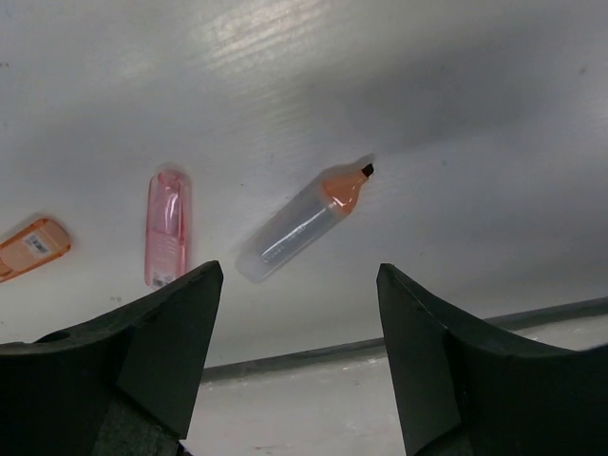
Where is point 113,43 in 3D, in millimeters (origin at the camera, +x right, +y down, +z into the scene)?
(-98, -90, 182)

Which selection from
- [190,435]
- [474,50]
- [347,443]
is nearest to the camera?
[474,50]

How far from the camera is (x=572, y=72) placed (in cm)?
16.3

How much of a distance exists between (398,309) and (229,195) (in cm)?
13.6

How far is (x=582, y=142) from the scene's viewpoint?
17.7cm

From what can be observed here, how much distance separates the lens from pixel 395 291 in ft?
0.37

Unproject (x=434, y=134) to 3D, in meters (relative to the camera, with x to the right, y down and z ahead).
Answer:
(0.061, -0.045, 0.184)

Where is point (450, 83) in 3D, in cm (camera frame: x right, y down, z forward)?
(6.4, -6.6, 17.1)

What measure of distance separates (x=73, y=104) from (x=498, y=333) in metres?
0.23

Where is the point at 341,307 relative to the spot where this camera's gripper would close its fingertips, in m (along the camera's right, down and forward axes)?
(0.025, 0.035, 0.098)

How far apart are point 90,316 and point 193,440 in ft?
0.50

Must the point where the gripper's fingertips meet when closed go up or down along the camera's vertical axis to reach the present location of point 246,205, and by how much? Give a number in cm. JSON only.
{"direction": "up", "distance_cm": 3.1}

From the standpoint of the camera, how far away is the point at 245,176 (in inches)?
8.21

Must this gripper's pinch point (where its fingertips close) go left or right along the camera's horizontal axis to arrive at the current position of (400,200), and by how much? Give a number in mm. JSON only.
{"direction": "right", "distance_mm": 54}

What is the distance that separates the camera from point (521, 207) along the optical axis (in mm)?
197

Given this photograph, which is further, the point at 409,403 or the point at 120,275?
the point at 120,275

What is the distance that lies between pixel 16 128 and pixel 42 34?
60 mm

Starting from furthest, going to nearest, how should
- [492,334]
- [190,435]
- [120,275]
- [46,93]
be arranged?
[190,435] → [120,275] → [46,93] → [492,334]

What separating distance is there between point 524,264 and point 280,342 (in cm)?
16.9

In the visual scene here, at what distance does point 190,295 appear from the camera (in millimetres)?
112

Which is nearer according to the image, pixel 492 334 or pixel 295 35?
pixel 492 334

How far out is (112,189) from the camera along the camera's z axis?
0.23m

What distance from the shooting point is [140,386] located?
7.9cm

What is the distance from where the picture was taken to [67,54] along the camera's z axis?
18.7 centimetres

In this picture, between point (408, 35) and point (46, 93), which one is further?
point (46, 93)

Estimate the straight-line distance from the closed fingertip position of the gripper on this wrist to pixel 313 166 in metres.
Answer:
0.07

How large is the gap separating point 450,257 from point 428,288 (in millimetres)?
25
